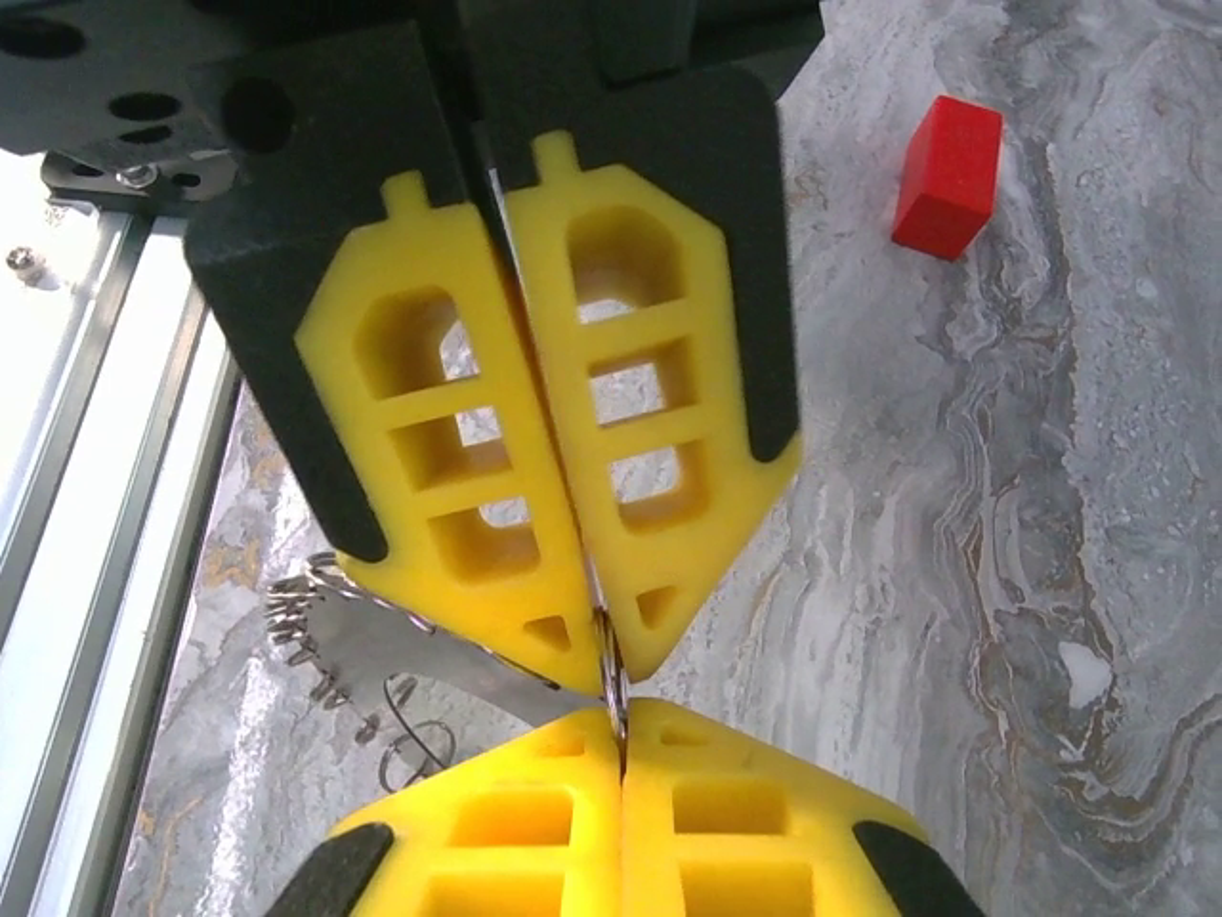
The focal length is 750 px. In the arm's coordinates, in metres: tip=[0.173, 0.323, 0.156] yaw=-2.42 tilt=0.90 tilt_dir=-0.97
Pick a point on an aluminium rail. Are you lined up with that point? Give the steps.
Aluminium rail: at (115, 478)
Going straight down, the gripper lands at: (553, 786)
Error right in the picture ≈ -0.143 m
Error up in the picture ≈ 0.093 m
Picture right, in the arm's axes = (cos(yaw), sin(yaw)) = (cos(-2.42), sin(-2.42)) = (-0.751, -0.661)
Picture up, in the arm's axes = (-sin(yaw), cos(yaw)) = (0.661, -0.751)
Move = error right * picture right + error up * picture up = -0.143 * (-0.751, -0.661) + 0.093 * (0.661, -0.751) = (0.169, 0.025) m
New position = tip + move = (0.173, 0.323) + (0.169, 0.025) = (0.342, 0.348) m
Length of the move = sqrt(0.169^2 + 0.025^2) = 0.171 m
Lined up (within 0.02 m)? 0.171 >= 0.02, so no
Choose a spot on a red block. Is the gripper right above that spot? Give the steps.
Red block: at (948, 176)
Going straight down, the gripper lands at: (553, 786)
Error right in the picture ≈ 0.150 m
Error up in the picture ≈ 0.219 m
Picture right, in the arm's axes = (cos(yaw), sin(yaw)) = (cos(-2.42), sin(-2.42)) = (-0.751, -0.661)
Picture up, in the arm's axes = (-sin(yaw), cos(yaw)) = (0.661, -0.751)
Move = error right * picture right + error up * picture up = 0.150 * (-0.751, -0.661) + 0.219 * (0.661, -0.751) = (0.032, -0.264) m
New position = tip + move = (0.173, 0.323) + (0.032, -0.264) = (0.205, 0.059) m
Length of the move = sqrt(0.032^2 + (-0.264)^2) = 0.266 m
Lined up (within 0.02 m)? 0.266 >= 0.02, so no
